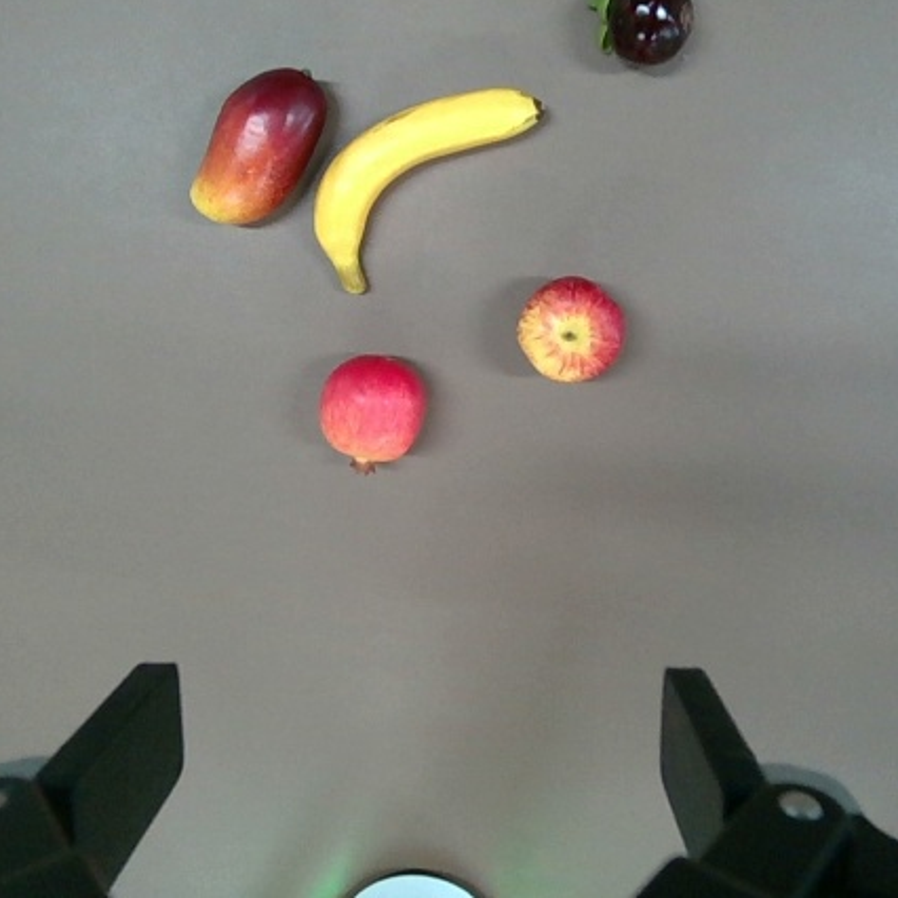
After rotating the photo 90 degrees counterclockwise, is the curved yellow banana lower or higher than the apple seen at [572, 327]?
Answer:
lower
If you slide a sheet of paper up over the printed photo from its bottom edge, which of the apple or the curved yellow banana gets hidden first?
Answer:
the apple
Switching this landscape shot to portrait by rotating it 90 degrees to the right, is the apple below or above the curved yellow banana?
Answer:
below
